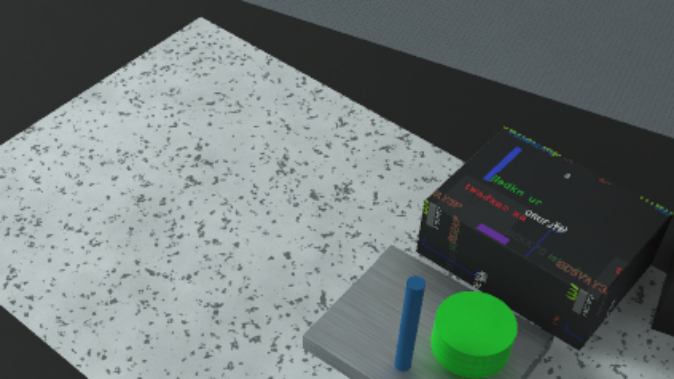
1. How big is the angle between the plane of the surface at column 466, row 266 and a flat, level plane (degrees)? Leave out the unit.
90
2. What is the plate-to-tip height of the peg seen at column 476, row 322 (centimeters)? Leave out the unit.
2
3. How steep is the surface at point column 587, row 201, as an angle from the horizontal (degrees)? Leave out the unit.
0
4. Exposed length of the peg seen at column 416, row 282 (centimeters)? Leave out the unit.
6
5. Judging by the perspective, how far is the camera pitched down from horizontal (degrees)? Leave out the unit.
45
